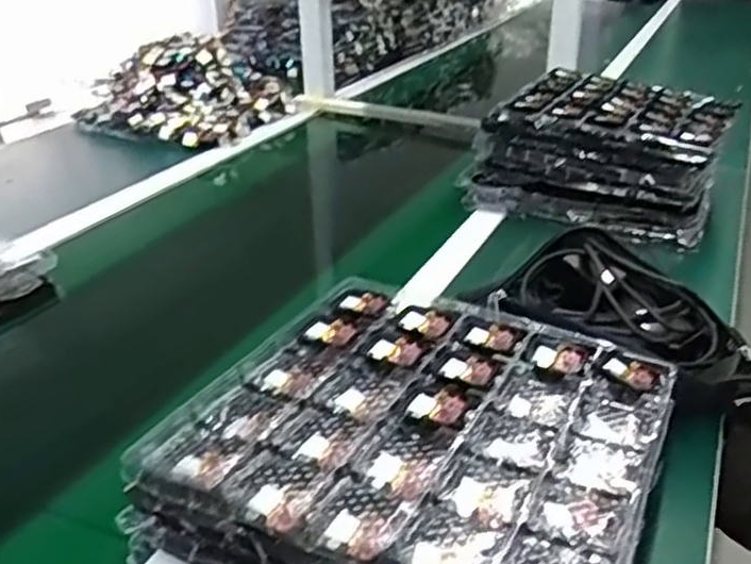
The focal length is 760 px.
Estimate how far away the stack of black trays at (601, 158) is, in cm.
104.3
